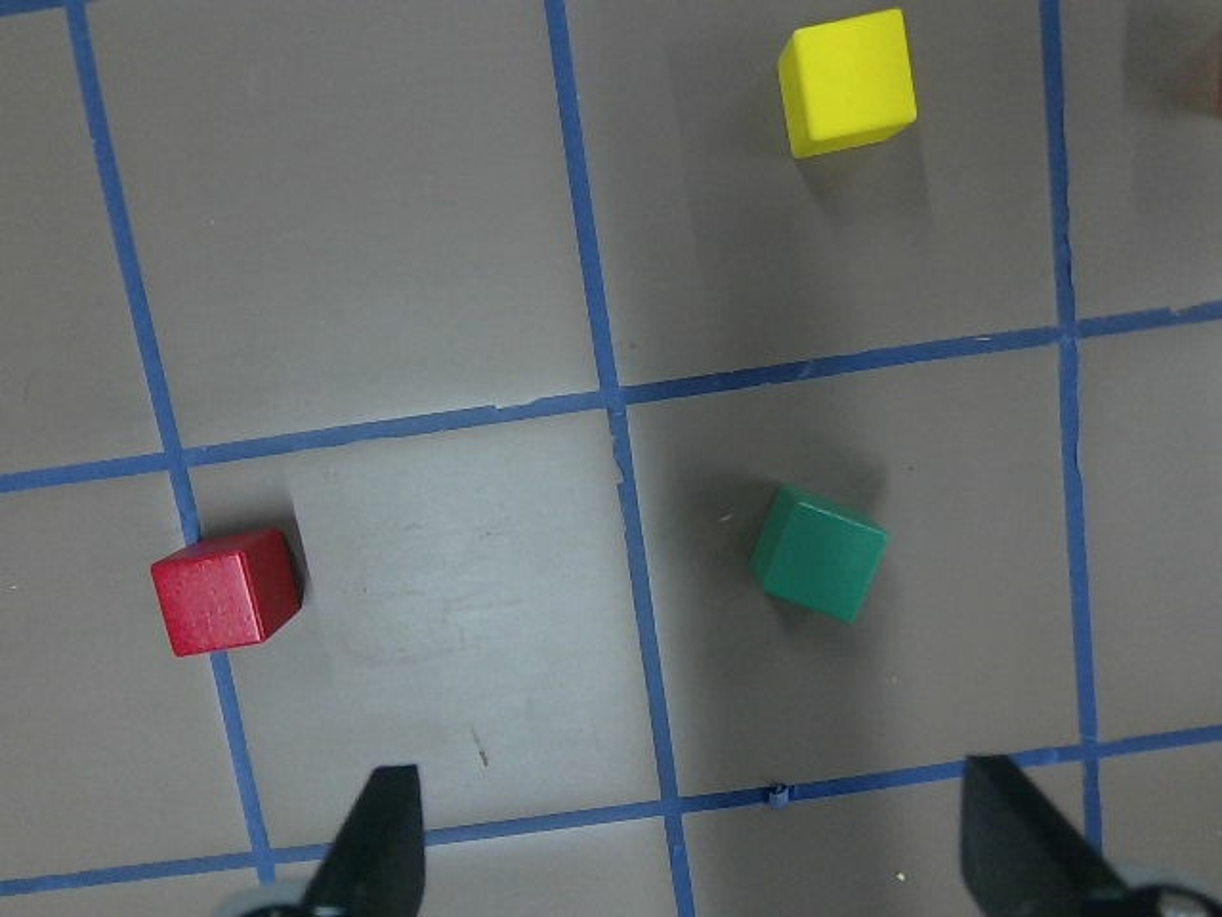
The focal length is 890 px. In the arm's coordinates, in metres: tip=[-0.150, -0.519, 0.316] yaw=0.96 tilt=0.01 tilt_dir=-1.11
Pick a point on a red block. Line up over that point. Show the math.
Red block: pixel (226, 591)
Spot straight below the gripper: (645, 496)
Offset right in the picture ≈ -0.210 m
Offset up in the picture ≈ -0.036 m
Picture right, in the arm's axes = (cos(yaw), sin(yaw)) = (cos(0.96), sin(0.96)) = (0.574, 0.819)
Picture up, in the arm's axes = (-sin(yaw), cos(yaw)) = (-0.819, 0.574)
Move = offset right × picture right + offset up × picture up = -0.210 × (0.574, 0.819) + (-0.036) × (-0.819, 0.574) = (-0.091, -0.193) m
New position = tip + move = (-0.150, -0.519) + (-0.091, -0.193) = (-0.241, -0.712) m
Distance to move = √((-0.091)² + (-0.193)²) = 0.213 m
Lined up before the move (within 0.02 m)? 0.213 ≥ 0.02, so no
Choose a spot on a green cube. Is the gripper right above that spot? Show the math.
Green cube: pixel (816, 558)
Spot straight below the gripper: (645, 496)
Offset right in the picture ≈ 0.081 m
Offset up in the picture ≈ -0.024 m
Picture right, in the arm's axes = (cos(yaw), sin(yaw)) = (cos(0.96), sin(0.96)) = (0.574, 0.819)
Picture up, in the arm's axes = (-sin(yaw), cos(yaw)) = (-0.819, 0.574)
Move = offset right × picture right + offset up × picture up = 0.081 × (0.574, 0.819) + (-0.024) × (-0.819, 0.574) = (0.066, 0.053) m
New position = tip + move = (-0.150, -0.519) + (0.066, 0.053) = (-0.084, -0.466) m
Distance to move = √(0.066² + 0.053²) = 0.085 m
Lined up (within 0.02 m)? 0.085 ≥ 0.02, so no
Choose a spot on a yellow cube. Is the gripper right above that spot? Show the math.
Yellow cube: pixel (846, 71)
Spot straight below the gripper: (645, 496)
Offset right in the picture ≈ 0.092 m
Offset up in the picture ≈ 0.201 m
Picture right, in the arm's axes = (cos(yaw), sin(yaw)) = (cos(0.96), sin(0.96)) = (0.574, 0.819)
Picture up, in the arm's axes = (-sin(yaw), cos(yaw)) = (-0.819, 0.574)
Move = offset right × picture right + offset up × picture up = 0.092 × (0.574, 0.819) + 0.201 × (-0.819, 0.574) = (-0.112, 0.191) m
New position = tip + move = (-0.150, -0.519) + (-0.112, 0.191) = (-0.262, -0.328) m
Distance to move = √((-0.112)² + 0.191²) = 0.221 m
Lined up (within 0.02 m)? 0.221 ≥ 0.02, so no
